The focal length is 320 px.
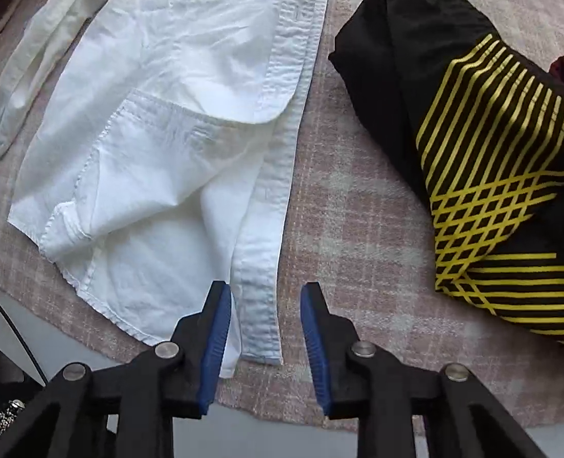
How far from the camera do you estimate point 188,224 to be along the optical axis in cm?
19.4

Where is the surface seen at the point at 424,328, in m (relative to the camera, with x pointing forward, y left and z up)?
(0.163, -0.083, -0.059)

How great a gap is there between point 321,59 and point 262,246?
131mm

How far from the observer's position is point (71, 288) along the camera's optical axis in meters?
0.210

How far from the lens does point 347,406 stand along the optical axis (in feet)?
0.217

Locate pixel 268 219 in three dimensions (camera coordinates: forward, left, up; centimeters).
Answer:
(18.3, 0.8, 0.5)

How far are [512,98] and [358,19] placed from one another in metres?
0.104

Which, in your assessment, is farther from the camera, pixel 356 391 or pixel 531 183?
pixel 531 183

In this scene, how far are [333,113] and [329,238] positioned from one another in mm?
78

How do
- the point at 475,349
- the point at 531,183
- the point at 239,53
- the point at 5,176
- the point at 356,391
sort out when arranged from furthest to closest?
the point at 5,176 → the point at 239,53 → the point at 475,349 → the point at 531,183 → the point at 356,391

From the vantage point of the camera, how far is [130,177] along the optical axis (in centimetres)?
19.5

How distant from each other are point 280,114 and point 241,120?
2.6cm

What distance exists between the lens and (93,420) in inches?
2.24

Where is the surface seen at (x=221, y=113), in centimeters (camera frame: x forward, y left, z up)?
(19.6, 4.0, 7.6)

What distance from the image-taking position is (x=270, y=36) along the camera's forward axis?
18.9cm

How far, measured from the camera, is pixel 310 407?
16.9 cm

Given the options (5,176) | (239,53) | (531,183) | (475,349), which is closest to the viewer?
(531,183)

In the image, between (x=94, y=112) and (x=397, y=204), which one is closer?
(x=397, y=204)

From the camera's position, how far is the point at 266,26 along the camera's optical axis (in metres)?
0.190

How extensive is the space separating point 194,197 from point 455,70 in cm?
17.1

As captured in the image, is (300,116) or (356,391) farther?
(300,116)

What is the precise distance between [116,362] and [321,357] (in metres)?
0.187

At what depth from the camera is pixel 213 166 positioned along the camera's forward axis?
0.194 meters
